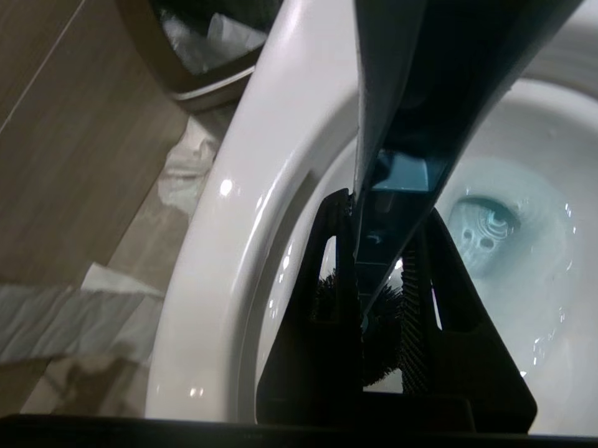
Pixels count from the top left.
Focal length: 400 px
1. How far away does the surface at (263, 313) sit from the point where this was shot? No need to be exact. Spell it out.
Ten inches
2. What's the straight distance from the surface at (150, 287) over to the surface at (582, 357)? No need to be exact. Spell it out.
Twenty-three inches
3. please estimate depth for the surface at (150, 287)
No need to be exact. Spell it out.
Twenty-six inches
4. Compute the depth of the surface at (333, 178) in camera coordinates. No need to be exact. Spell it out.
Eleven inches
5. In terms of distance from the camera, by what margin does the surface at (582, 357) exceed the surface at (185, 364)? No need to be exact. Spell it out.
Three inches
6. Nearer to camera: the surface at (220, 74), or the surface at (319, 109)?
The surface at (319, 109)
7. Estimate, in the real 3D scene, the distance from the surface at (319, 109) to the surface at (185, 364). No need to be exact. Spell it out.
Six inches
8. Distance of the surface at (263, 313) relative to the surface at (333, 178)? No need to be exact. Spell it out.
Four inches
